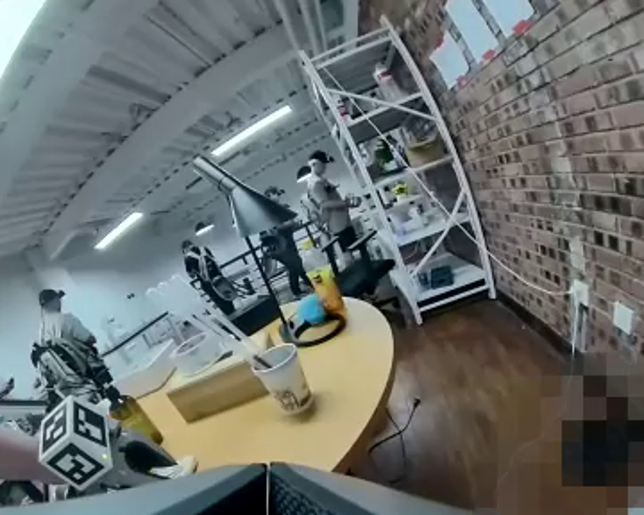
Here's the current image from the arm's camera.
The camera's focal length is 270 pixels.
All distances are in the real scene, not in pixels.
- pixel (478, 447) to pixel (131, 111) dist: 4.2m.
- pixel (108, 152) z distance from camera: 3.0m.
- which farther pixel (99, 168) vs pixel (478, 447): Pixel (99, 168).
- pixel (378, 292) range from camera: 2.4m.
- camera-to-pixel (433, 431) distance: 1.0m.
